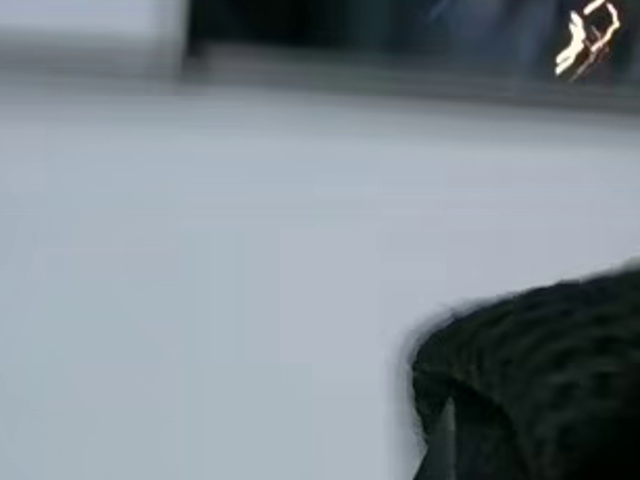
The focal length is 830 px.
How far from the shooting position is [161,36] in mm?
789

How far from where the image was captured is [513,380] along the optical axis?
7.1 centimetres

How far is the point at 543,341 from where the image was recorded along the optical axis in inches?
2.89

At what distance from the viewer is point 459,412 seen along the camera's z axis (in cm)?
7.4

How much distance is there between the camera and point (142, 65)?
78.6 centimetres

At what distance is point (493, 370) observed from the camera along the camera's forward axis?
0.073 metres

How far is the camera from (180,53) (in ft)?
2.591

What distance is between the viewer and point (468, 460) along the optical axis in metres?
0.068
